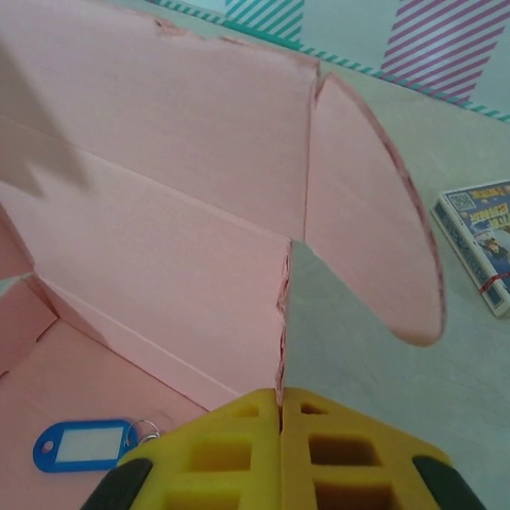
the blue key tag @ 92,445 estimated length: 4.8 cm
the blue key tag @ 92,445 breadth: 2.2 cm
